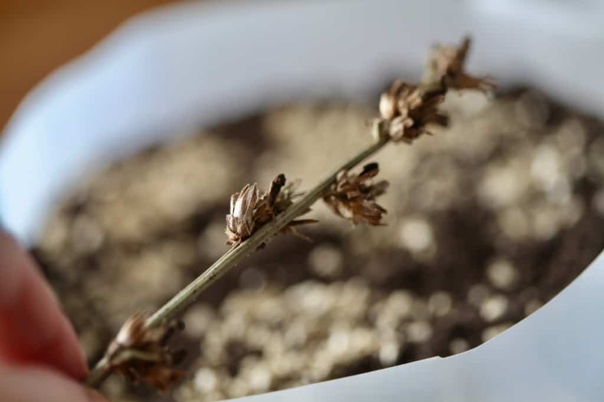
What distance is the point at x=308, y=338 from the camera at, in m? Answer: 0.19
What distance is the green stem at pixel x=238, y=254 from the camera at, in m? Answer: 0.14
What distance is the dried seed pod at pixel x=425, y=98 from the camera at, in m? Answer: 0.15
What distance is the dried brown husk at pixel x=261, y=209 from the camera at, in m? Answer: 0.14
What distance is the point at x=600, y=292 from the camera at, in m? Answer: 0.14
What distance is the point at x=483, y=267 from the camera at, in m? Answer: 0.20
